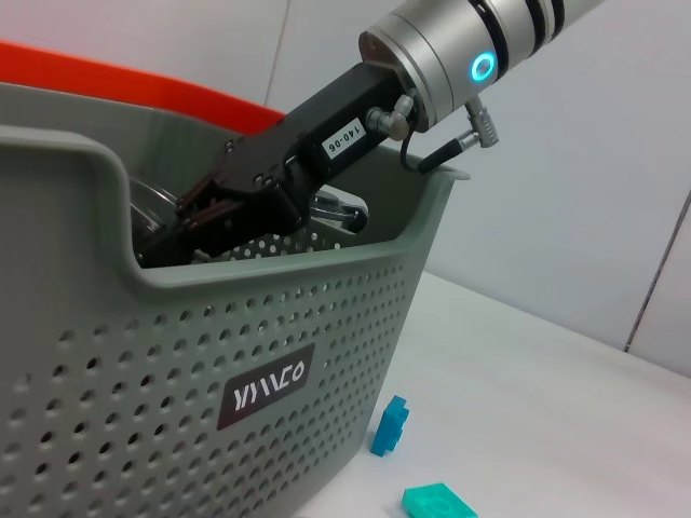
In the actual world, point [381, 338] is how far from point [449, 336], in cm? 37.2 cm
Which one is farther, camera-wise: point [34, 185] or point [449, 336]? point [449, 336]
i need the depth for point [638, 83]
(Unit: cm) 81.7 cm
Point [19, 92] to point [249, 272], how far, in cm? 26.9 cm
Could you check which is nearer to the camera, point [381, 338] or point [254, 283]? point [254, 283]
